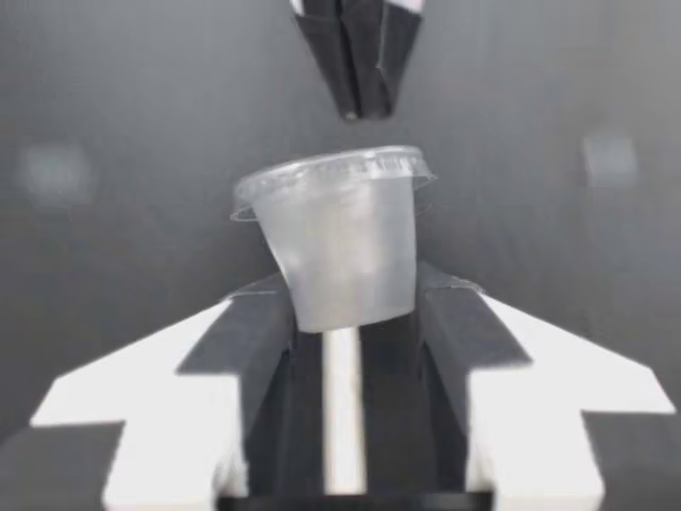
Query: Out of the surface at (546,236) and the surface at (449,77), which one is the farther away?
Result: the surface at (449,77)
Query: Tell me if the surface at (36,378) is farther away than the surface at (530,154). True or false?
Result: false
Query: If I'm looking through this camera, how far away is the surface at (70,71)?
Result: approximately 28.9 centimeters
